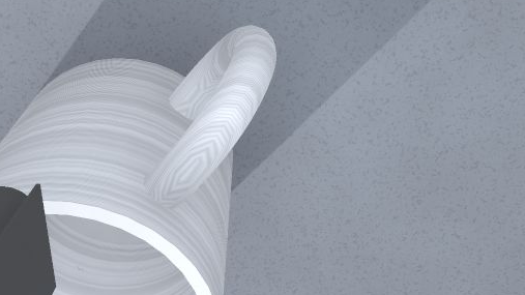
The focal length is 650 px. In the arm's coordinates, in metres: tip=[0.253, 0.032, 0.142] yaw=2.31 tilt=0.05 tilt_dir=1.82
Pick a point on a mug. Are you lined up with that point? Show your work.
Mug: pixel (113, 181)
Where the gripper would land: (311, 55)
Offset right in the picture ~ -0.046 m
Offset up in the picture ~ -0.001 m
Picture right, in the arm's axes = (cos(yaw), sin(yaw)) = (cos(2.31), sin(2.31)) = (-0.674, 0.739)
Picture up, in the arm's axes = (-sin(yaw), cos(yaw)) = (-0.739, -0.674)
Move = offset right * picture right + offset up * picture up = -0.046 * (-0.674, 0.739) + (-0.001) * (-0.739, -0.674) = (0.032, -0.033) m
Goal = tip + move = (0.253, 0.032) + (0.032, -0.033) = (0.285, -0.001) m
Distance to move = sqrt(0.032**2 + (-0.033)**2) = 0.046 m
Lined up (within 0.02 m)? 0.046 >= 0.02, so no
